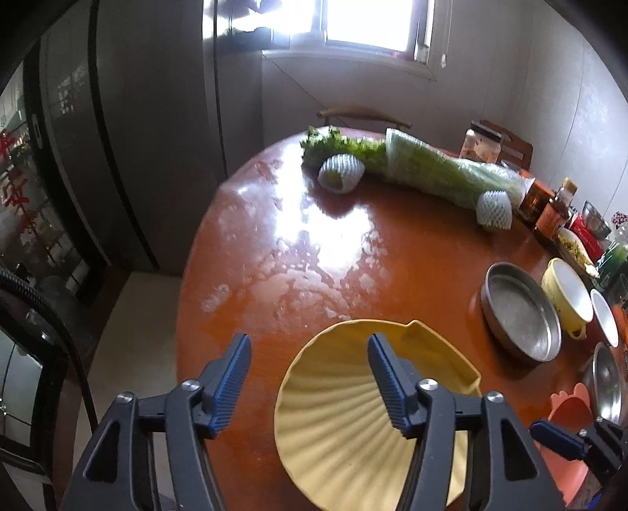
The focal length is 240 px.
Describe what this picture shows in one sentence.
Black and blue gripper fingers reach over a glossy reddish-brown table holding a yellow shell-shaped dish, leafy vegetables, metal and ceramic bowls, and some jars and bottles.
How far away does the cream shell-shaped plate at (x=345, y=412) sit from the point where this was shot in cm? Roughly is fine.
14 centimeters from the camera.
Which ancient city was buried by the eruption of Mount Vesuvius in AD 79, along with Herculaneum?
Pompeii
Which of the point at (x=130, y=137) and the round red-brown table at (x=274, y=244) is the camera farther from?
Farther: the point at (x=130, y=137)
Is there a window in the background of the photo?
Yes, there is.
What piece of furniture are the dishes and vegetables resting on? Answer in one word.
Table
